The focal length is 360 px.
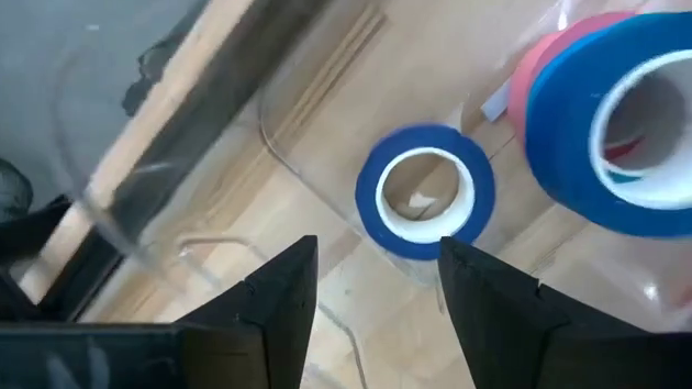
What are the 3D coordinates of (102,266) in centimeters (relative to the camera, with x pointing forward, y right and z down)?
(21.8, -15.0, 4.4)

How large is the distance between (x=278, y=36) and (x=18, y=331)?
0.545 feet

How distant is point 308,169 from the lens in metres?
0.196

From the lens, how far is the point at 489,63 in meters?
0.171

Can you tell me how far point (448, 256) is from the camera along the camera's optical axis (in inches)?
3.82

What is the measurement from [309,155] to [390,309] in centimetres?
10.6

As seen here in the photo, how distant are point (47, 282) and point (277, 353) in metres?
0.227

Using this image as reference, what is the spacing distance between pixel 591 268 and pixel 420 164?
0.115 metres

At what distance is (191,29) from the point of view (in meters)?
0.172

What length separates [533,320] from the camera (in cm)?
6.1

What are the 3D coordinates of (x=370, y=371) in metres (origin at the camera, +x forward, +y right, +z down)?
(0.227, 0.016, 0.115)

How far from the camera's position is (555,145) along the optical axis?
4.28 inches

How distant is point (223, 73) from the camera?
175 millimetres

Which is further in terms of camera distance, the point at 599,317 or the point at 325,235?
the point at 325,235

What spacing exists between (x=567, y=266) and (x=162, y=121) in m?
0.231

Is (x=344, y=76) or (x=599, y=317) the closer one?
(x=599, y=317)

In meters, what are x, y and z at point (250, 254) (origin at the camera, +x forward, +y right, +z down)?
(0.218, -0.058, 0.037)

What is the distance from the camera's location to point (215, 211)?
211mm

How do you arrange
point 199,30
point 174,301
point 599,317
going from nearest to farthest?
point 599,317 < point 199,30 < point 174,301

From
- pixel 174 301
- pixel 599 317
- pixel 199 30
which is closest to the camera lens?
pixel 599 317

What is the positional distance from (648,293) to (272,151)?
22.4cm

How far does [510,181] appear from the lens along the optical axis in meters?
0.189
